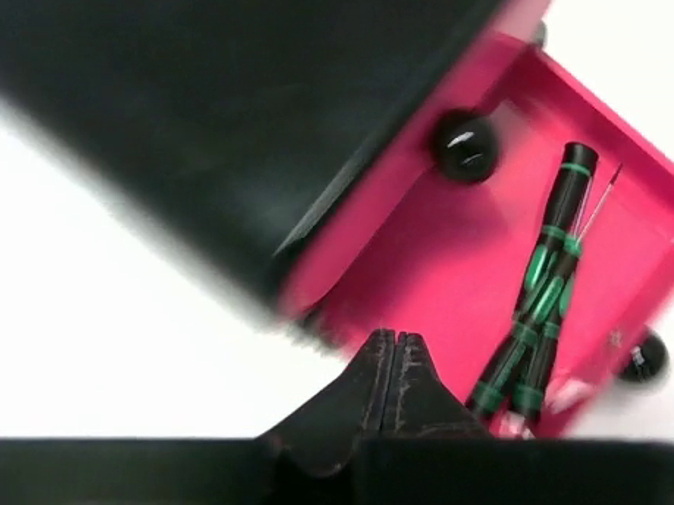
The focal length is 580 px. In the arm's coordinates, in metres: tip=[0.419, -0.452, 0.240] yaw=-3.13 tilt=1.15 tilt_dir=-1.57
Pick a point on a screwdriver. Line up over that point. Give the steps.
Screwdriver: pixel (486, 397)
Spot straight below the gripper: (405, 398)
Gap right in the picture ≈ 0.040 m
Gap up in the picture ≈ -0.005 m
Picture right, in the arm's axes = (cos(yaw), sin(yaw)) = (cos(-3.13), sin(-3.13)) = (-1.000, -0.012)
Picture up, in the arm's axes = (-sin(yaw), cos(yaw)) = (0.012, -1.000)
Move = gap right * picture right + gap up * picture up = 0.040 * (-1.000, -0.012) + (-0.005) * (0.012, -1.000) = (-0.040, 0.005) m
New position = tip + move = (0.419, -0.452) + (-0.040, 0.005) = (0.379, -0.447) m
Distance to move = sqrt((-0.040)^2 + 0.005^2) = 0.040 m
Lined up already (within 0.02 m)? 0.040 >= 0.02, so no
